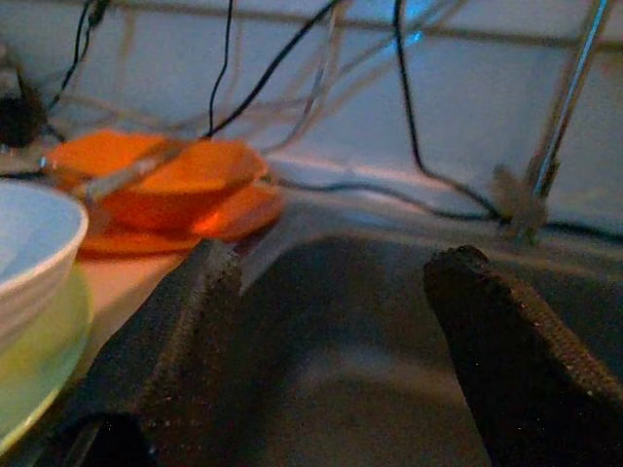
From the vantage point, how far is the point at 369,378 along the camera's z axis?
0.427 m

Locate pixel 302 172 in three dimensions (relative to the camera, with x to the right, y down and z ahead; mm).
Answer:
(-12, -73, 498)

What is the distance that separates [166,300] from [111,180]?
0.218 m

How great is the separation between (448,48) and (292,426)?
1.362ft

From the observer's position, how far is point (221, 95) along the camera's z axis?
1.598ft

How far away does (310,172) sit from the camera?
19.55 inches

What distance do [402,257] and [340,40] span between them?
0.812 feet

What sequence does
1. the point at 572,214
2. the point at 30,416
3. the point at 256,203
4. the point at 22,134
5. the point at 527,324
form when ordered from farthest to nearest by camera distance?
the point at 22,134 > the point at 572,214 > the point at 256,203 > the point at 30,416 > the point at 527,324

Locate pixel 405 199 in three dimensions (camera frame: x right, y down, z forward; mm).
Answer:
(113, -36, 471)

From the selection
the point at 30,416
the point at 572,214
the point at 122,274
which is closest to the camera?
the point at 30,416

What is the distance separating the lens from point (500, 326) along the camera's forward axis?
74 millimetres

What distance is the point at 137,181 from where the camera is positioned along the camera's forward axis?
11.47 inches

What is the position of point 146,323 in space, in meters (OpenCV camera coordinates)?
(-0.028, 0.016, 0.065)

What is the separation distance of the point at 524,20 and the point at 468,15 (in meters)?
0.052

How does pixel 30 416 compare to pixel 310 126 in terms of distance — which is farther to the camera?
pixel 310 126

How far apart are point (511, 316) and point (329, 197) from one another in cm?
40.3

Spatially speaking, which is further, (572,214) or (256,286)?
(572,214)

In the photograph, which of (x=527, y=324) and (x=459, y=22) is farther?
(x=459, y=22)

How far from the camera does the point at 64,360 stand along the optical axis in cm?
17.7

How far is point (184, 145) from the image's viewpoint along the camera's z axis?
1.395 ft

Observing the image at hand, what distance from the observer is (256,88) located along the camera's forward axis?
1.310ft

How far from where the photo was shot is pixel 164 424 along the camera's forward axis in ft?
0.188

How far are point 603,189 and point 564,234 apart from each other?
0.208ft
